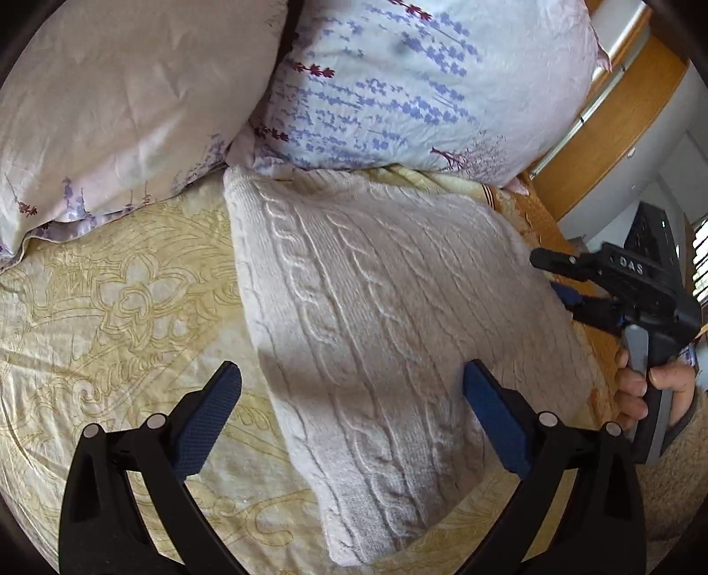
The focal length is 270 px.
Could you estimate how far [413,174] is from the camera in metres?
0.267

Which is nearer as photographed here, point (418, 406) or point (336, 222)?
point (418, 406)

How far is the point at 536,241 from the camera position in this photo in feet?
1.062

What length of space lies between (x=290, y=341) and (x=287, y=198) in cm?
8.3

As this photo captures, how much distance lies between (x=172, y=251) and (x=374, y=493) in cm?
17.3

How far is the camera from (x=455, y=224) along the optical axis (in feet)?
0.600

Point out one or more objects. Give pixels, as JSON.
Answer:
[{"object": "cream cable-knit sweater", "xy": [376, 310]}, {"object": "yellow patterned sheet", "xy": [110, 310]}]

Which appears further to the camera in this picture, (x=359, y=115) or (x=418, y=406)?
(x=359, y=115)

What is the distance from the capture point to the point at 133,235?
5.45 inches

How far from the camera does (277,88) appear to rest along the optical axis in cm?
16.6

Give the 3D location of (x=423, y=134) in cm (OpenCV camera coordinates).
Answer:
(6.3, -13.7, 20.7)

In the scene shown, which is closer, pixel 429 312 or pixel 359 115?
pixel 429 312

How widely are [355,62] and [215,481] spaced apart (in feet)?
0.874

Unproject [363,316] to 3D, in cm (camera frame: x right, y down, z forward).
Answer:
(0.5, 1.2, 11.5)

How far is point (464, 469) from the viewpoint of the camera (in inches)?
3.83

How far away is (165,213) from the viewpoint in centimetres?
15.4

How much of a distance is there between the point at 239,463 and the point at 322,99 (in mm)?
236

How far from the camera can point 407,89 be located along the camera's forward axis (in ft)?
0.546
